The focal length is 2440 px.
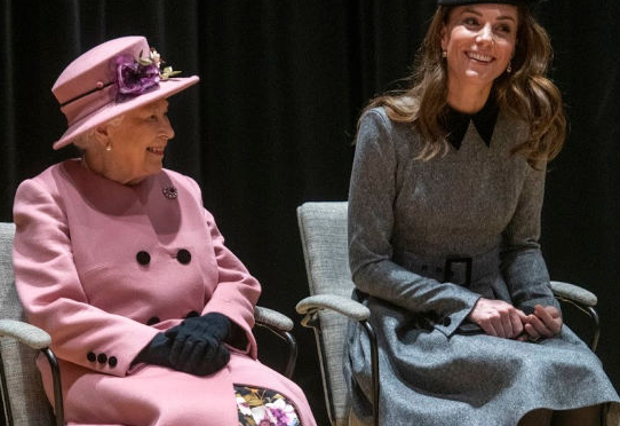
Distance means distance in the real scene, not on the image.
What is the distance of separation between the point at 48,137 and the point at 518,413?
2.87 meters

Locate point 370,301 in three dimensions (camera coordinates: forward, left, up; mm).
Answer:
(6339, -156, -231)

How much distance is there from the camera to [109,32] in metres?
8.07

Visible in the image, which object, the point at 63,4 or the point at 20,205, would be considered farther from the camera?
the point at 63,4

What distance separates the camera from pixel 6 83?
7689mm

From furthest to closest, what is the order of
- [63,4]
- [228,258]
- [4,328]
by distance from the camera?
[63,4] > [228,258] > [4,328]

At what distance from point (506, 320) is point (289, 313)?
2.94 meters

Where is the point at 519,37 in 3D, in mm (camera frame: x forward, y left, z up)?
(6416, -553, 463)

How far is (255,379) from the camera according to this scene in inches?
222

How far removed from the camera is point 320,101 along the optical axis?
8.81m

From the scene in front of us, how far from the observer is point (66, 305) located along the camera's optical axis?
218 inches

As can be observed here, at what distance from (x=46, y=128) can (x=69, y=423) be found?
2418 millimetres

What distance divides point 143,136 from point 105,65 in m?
0.19

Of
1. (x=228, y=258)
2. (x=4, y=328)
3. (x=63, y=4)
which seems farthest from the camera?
(x=63, y=4)

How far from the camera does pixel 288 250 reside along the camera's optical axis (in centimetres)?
880

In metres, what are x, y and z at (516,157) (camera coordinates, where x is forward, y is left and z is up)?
(6.35, -0.54, 0.14)

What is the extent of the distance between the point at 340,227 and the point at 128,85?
44.4 inches

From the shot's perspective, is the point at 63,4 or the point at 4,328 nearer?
the point at 4,328

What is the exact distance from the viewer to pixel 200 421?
17.1 feet

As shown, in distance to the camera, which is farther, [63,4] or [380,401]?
[63,4]

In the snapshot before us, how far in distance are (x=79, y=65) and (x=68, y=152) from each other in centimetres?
197

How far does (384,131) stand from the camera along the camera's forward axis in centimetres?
626

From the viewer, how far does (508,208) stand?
20.8 ft
